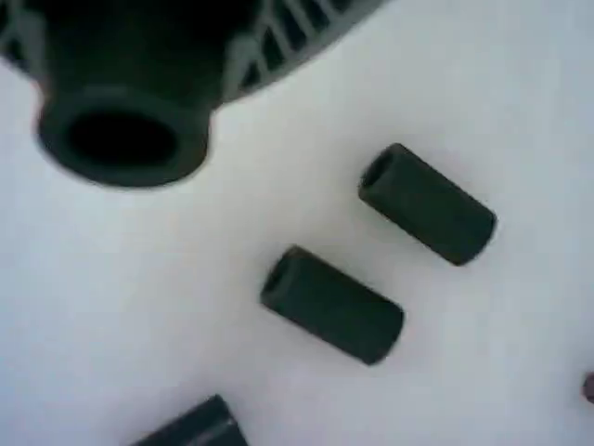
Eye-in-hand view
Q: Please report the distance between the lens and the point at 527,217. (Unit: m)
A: 0.240 m
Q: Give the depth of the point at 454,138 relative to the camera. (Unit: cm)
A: 25.1 cm
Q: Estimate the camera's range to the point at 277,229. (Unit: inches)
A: 10.2 in
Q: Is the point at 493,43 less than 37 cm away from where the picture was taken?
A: Yep
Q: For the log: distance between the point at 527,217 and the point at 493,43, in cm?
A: 10.8 cm
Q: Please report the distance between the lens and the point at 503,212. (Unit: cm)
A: 24.2 cm
